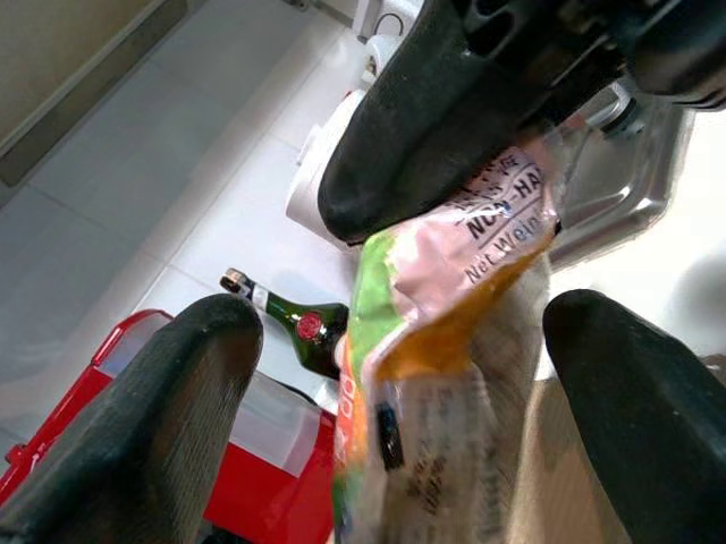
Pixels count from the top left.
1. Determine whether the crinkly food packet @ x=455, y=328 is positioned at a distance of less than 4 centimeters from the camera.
no
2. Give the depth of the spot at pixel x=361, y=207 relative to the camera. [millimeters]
Close to 97 millimeters.
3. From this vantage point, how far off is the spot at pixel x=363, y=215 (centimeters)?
9.8 centimeters.
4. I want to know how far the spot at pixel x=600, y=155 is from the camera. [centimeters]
31.7 centimeters or so.
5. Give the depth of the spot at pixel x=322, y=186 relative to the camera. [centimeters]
Its depth is about 10.8 centimeters.
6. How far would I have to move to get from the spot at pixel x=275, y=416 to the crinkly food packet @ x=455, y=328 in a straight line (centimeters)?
~41.6 centimeters
